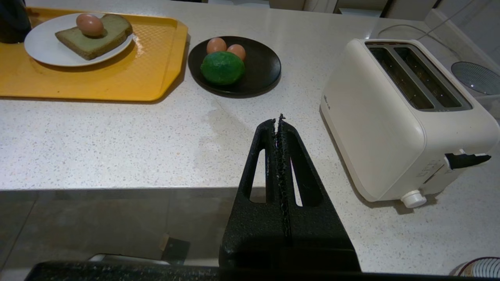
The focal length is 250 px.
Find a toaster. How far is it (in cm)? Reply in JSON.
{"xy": [399, 112], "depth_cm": 30.3}
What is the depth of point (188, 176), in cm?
39.1
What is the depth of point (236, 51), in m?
0.529
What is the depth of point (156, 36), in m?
0.599
